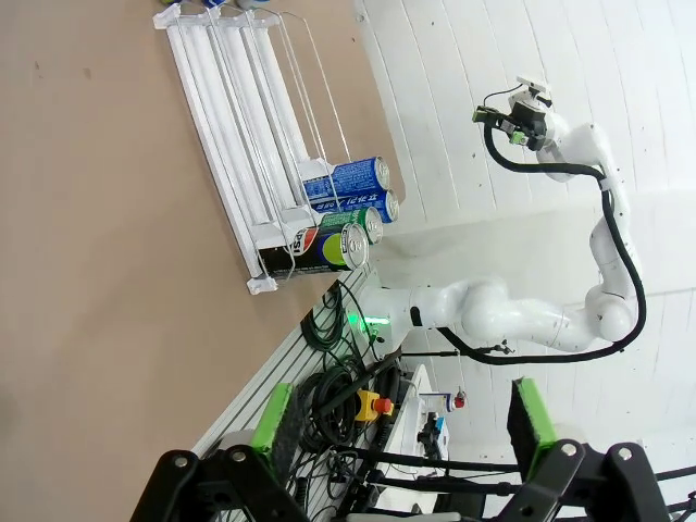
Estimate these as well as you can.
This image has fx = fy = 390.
depth of the rack at (245, 131): 49.9 cm
point (410, 138) depth estimate: 190.1 cm
estimated depth of point (438, 72): 169.5 cm
less depth (point (246, 300) vs point (595, 119)): Point (246, 300)
